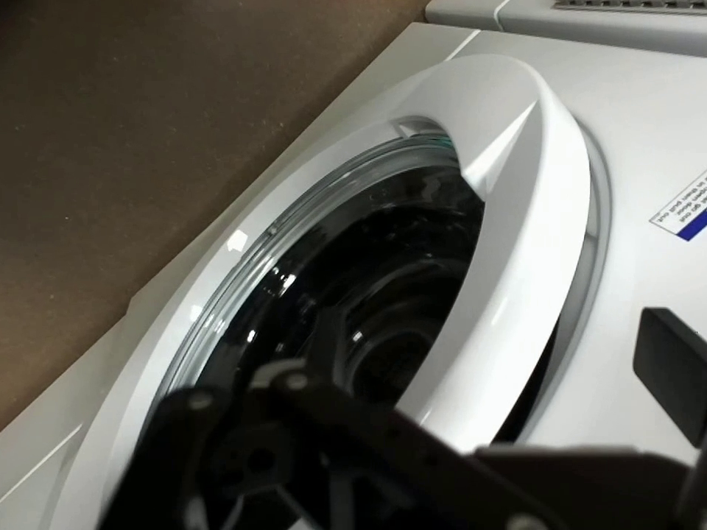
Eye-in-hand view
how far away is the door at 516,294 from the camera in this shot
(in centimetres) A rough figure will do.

~27 centimetres

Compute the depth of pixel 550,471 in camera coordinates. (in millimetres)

~90 millimetres

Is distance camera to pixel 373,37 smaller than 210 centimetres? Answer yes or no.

yes

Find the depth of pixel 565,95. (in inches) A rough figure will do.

~17 inches

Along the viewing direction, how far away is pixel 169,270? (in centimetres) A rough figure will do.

~89 centimetres

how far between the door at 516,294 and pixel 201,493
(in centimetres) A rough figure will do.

~21 centimetres

